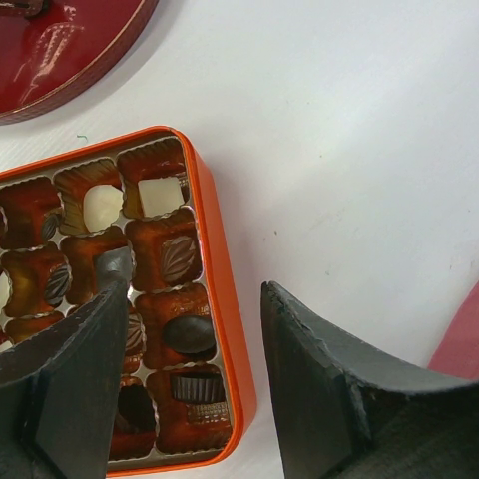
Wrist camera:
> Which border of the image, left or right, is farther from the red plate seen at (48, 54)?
Right
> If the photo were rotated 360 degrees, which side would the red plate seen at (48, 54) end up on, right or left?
Left
